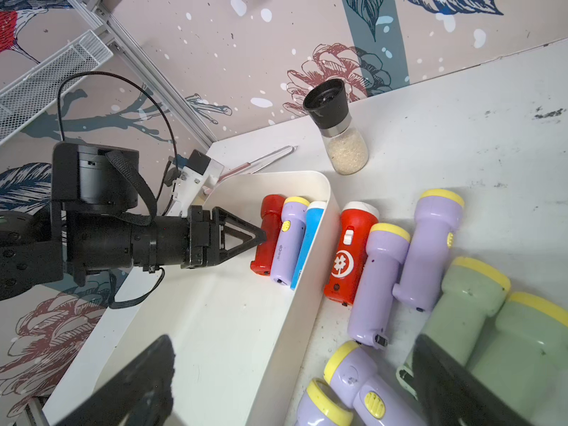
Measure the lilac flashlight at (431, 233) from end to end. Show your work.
Real span ≈ 12.1 cm
Edges: (410, 307), (445, 189)
Span in pixels = √((445 - 410)² + (307 - 189)²) = 123 px
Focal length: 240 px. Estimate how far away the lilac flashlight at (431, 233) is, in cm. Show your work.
Distance from the camera = focal length × real span / span in pixels = 240 × 12.1 / 123 = 23.6 cm
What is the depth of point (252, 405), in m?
0.201
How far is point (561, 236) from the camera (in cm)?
22.5
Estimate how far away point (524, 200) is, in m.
0.256
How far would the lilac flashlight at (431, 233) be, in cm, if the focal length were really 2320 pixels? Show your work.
Distance from the camera = focal length × real span / span in pixels = 2320 × 12.1 / 123 = 228.2 cm
